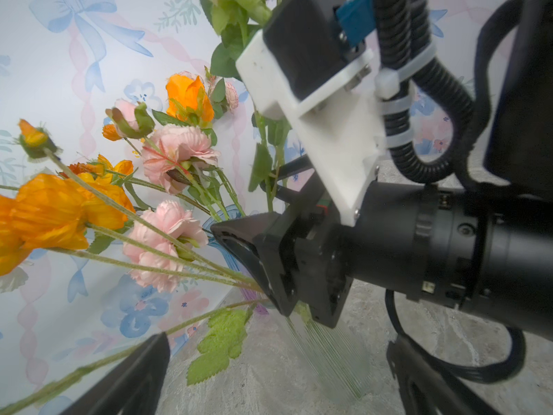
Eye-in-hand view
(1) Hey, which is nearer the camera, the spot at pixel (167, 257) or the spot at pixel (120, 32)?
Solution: spot at pixel (167, 257)
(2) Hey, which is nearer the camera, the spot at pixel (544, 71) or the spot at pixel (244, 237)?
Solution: spot at pixel (544, 71)
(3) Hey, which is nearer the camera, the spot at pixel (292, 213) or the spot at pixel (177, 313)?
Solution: spot at pixel (292, 213)
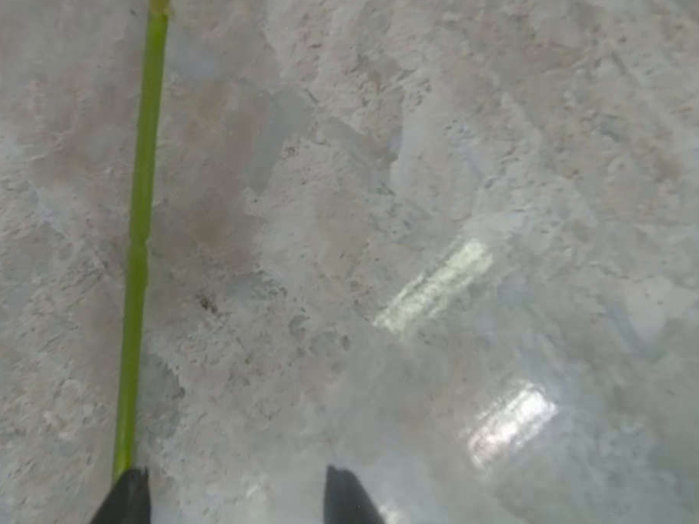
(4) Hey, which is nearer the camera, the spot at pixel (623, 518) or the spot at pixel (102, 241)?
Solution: spot at pixel (102, 241)
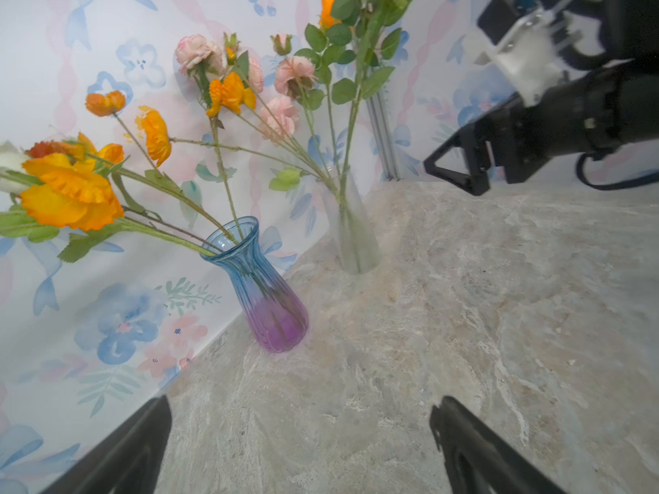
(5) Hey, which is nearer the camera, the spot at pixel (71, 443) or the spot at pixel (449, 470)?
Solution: spot at pixel (449, 470)
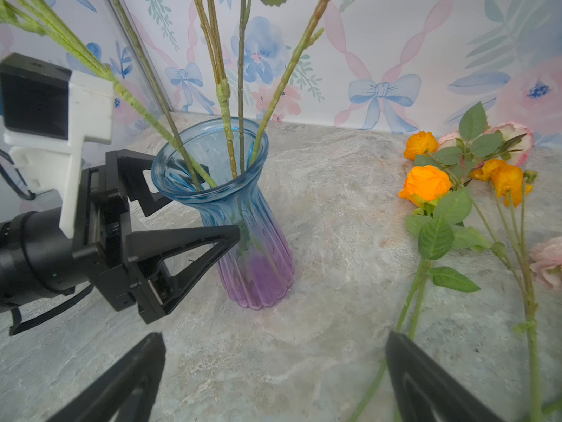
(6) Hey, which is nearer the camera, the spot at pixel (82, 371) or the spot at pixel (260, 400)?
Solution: spot at pixel (260, 400)
